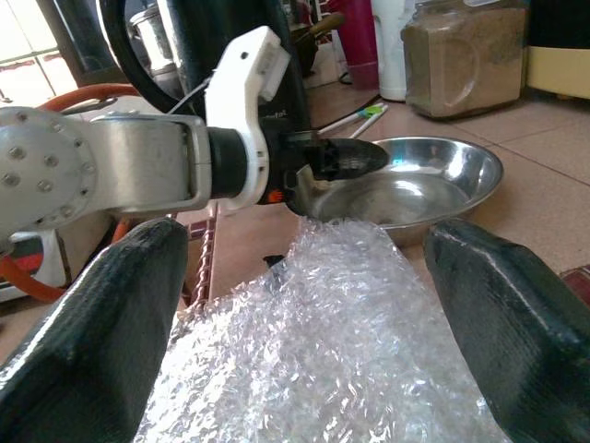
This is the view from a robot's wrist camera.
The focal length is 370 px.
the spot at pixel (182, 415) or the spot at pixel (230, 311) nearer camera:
The spot at pixel (182, 415).
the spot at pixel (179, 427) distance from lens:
13.7 cm.
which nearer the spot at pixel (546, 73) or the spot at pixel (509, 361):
The spot at pixel (509, 361).
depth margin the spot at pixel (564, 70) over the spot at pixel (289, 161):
10.9 cm.
